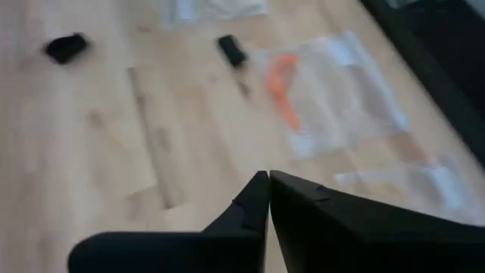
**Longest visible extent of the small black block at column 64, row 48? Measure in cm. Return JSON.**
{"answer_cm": 4.9}

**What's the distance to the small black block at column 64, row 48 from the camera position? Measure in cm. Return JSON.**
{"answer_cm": 32.2}

